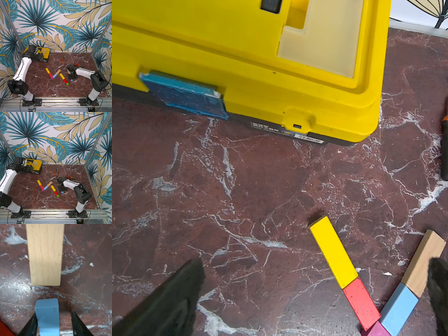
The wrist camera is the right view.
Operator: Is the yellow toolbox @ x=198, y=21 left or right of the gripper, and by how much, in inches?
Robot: 3.6 inches left or so.
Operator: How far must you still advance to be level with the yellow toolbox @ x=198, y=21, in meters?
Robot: Close to 0.140 meters.
